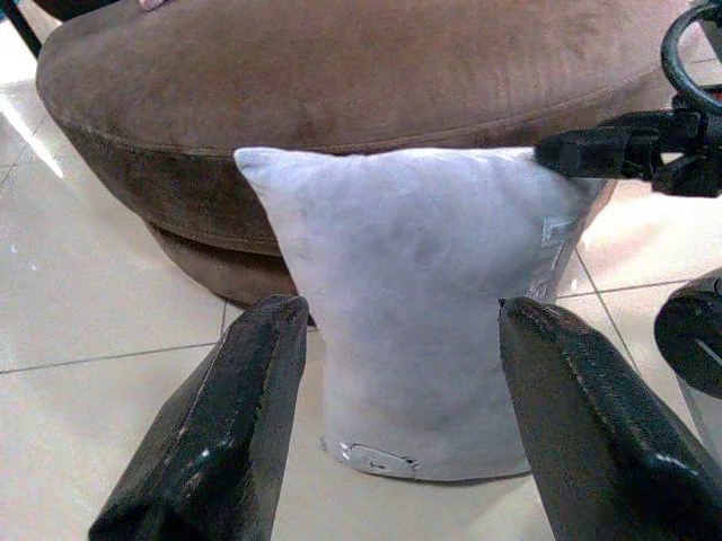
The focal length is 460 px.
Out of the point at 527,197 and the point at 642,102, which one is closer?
the point at 527,197

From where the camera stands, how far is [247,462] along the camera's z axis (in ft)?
0.201

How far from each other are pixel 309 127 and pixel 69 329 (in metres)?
0.592

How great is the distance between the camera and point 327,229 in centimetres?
32.9

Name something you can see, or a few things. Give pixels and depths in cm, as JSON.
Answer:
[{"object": "small tag", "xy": [372, 457], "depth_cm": 48.5}]

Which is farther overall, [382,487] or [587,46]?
[382,487]

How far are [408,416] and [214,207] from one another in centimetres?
27.4

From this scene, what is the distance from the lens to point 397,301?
34.1cm

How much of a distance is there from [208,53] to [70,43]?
213mm

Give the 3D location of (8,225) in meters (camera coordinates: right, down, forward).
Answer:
(-0.713, -0.089, 0.902)

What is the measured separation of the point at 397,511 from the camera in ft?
1.703

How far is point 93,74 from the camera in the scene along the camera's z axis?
0.441m

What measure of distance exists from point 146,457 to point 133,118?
0.425 metres

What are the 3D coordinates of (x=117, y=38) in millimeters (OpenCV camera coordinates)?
(-251, -233, 456)

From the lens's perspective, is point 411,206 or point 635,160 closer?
point 635,160

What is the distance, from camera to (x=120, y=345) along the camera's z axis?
0.694 meters

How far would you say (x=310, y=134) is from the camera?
38.1cm

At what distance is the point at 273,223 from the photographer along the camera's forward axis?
0.362 metres
